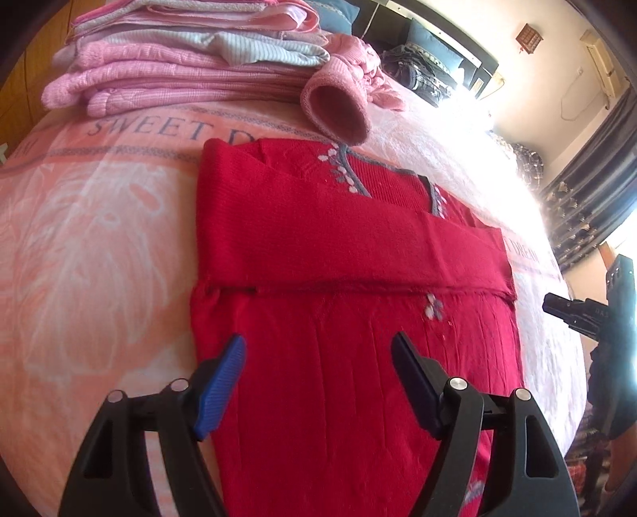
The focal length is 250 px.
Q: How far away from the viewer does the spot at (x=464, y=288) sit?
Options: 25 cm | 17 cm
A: 25 cm
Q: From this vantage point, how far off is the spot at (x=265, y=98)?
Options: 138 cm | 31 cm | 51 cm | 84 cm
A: 31 cm
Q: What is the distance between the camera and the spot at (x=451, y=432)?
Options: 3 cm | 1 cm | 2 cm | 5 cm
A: 5 cm
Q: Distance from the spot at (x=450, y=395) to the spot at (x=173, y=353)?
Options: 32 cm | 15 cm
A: 15 cm
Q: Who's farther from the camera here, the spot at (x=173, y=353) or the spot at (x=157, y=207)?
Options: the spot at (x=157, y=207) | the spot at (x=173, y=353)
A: the spot at (x=157, y=207)
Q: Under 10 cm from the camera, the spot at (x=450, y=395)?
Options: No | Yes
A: Yes
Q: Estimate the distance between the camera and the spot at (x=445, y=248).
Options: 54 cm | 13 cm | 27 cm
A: 27 cm
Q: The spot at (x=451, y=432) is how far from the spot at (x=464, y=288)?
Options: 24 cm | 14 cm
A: 24 cm
